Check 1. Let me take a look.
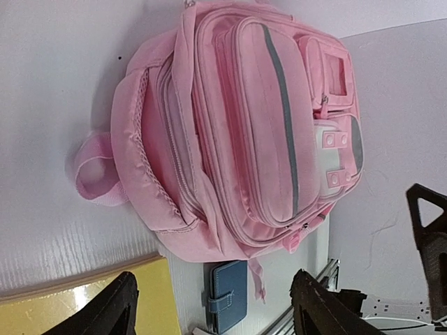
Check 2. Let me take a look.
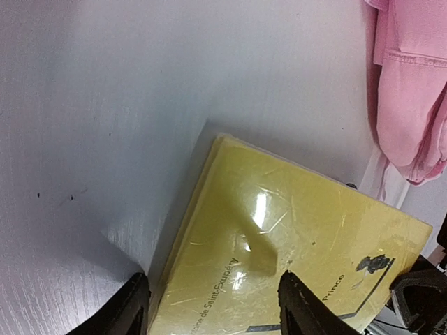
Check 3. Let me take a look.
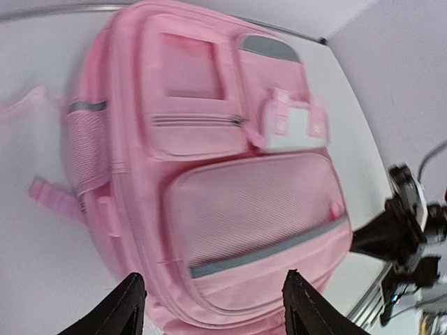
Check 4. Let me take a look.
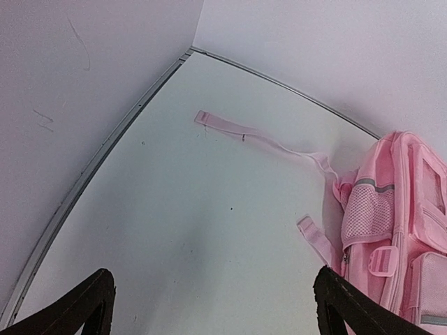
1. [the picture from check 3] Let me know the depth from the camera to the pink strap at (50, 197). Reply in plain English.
Looks like 22.6 cm.
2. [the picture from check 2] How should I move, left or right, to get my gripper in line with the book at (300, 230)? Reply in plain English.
The book at (300, 230)? right.
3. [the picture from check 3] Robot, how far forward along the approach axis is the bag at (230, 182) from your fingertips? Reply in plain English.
I'd say 13.0 cm.
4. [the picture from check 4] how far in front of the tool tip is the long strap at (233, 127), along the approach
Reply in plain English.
28.9 cm.
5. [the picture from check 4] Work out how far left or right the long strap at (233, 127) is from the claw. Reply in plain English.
Something like 2.3 cm to the right.
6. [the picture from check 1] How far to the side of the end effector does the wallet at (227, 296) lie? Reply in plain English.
Roughly 1.2 cm to the right.
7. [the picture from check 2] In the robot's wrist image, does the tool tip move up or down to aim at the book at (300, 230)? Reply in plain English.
Up, in the camera frame.
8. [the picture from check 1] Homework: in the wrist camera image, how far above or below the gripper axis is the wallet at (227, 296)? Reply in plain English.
Moving 19.2 cm down aligns it.
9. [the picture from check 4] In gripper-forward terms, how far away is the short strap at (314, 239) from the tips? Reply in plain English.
Roughly 15.4 cm ahead of the tips.
